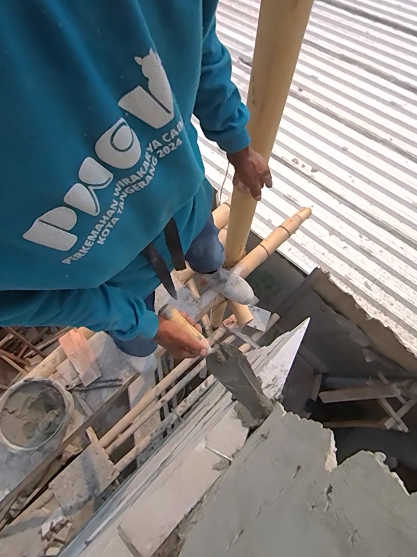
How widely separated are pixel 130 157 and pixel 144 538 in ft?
2.27

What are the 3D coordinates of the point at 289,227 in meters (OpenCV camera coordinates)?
(0.378, -0.236, 1.359)

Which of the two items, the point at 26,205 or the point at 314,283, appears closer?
the point at 26,205

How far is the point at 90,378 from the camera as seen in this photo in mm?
1113

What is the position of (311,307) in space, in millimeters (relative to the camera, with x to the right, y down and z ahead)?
(986, 277, 2807)

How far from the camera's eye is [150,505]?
597 mm

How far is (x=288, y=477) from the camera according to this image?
1.140ft

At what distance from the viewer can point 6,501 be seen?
100.6 cm

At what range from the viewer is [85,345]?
1168 mm

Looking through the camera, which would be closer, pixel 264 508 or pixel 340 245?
pixel 264 508

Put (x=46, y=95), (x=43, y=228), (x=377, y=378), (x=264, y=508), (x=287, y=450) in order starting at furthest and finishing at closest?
(x=377, y=378) > (x=287, y=450) > (x=264, y=508) > (x=43, y=228) > (x=46, y=95)

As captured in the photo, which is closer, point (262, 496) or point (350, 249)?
point (262, 496)

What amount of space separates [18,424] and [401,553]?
1.14m

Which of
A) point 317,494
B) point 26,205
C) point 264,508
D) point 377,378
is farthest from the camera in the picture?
point 377,378

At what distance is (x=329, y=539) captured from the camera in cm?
22.4

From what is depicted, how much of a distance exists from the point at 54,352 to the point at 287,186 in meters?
2.30

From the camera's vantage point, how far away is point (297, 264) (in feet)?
7.84

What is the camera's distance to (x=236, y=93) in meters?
0.45

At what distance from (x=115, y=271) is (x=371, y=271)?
2.37m

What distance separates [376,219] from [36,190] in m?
2.74

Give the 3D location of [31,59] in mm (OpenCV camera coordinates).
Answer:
(-89, -110, 147)

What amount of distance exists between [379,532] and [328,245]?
243.6cm

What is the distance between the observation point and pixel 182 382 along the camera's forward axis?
8.814 feet
